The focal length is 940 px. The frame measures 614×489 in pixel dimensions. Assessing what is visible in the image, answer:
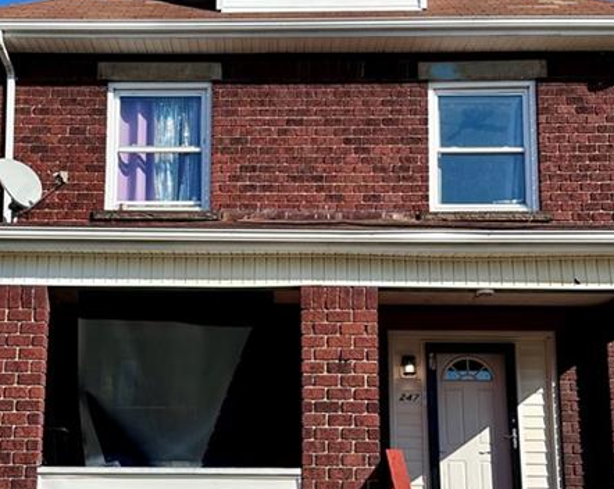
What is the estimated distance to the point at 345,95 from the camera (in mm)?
9950

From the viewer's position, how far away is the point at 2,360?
8182 mm

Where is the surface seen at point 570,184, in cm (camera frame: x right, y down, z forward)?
(269, -61, 967)

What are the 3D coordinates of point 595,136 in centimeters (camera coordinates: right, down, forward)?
(296, -110, 976)

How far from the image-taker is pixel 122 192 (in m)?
9.82

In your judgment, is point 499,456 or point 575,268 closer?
point 575,268

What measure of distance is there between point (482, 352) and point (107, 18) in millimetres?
5313

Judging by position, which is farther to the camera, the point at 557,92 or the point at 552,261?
the point at 557,92

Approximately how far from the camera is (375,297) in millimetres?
8412

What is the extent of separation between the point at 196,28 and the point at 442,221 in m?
3.17

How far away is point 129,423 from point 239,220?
7.48ft

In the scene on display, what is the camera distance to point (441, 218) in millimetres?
9475

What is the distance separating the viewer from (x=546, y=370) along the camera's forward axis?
10010 mm

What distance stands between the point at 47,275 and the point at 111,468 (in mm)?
1805

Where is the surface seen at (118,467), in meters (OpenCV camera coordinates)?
(-1.70, 2.02, 8.41)

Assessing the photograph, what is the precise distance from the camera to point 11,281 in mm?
8339

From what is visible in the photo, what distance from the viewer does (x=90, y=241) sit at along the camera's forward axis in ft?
27.0

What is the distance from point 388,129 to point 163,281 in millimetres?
2978

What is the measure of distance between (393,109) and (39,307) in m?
4.14

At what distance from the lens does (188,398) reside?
892cm

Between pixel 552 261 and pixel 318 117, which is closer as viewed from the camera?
pixel 552 261
